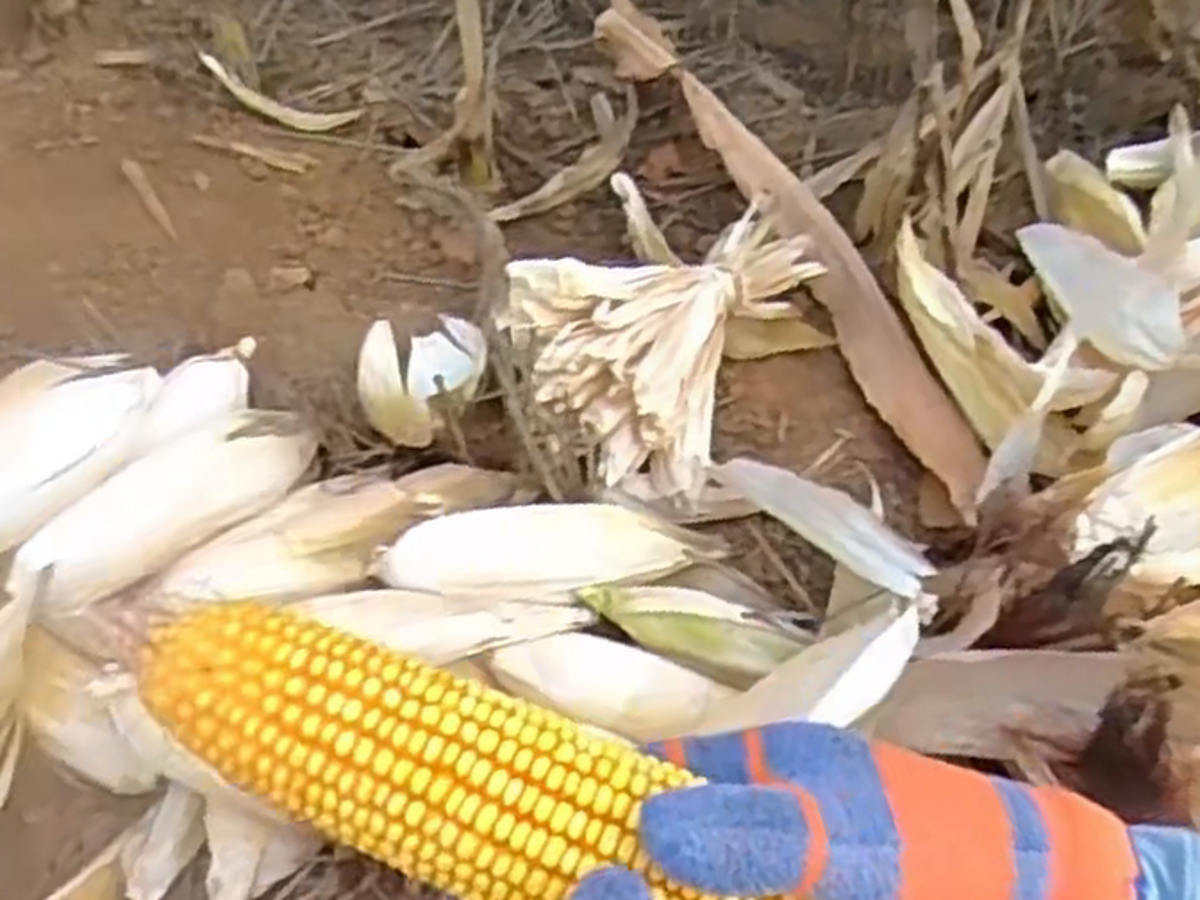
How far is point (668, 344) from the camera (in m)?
0.902
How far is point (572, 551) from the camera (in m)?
0.807
